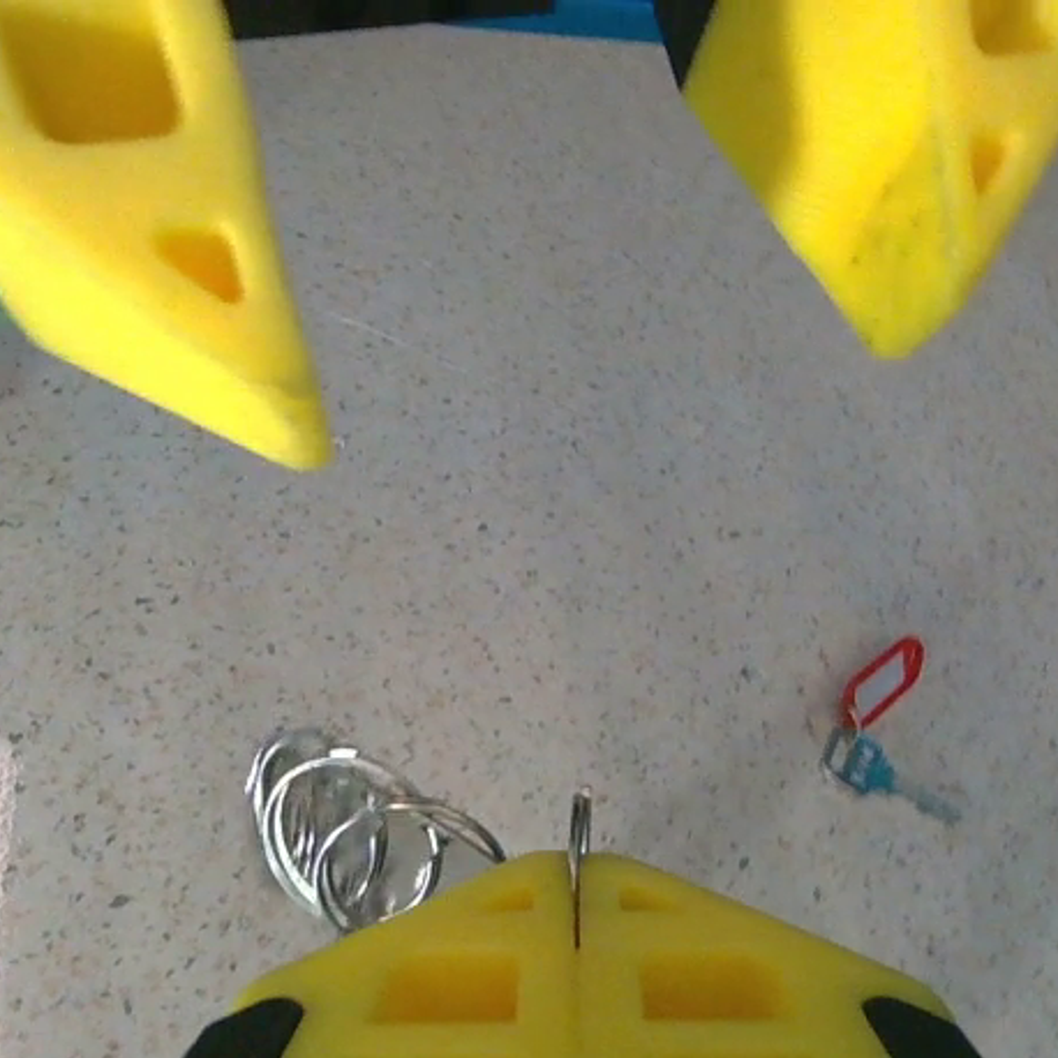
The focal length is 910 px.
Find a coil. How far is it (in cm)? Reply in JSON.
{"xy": [343, 821], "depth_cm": 28.3}
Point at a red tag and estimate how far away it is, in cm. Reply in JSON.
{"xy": [883, 682], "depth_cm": 35.0}
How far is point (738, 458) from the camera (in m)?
0.403
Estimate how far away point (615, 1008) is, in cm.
6.2
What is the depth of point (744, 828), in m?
0.308
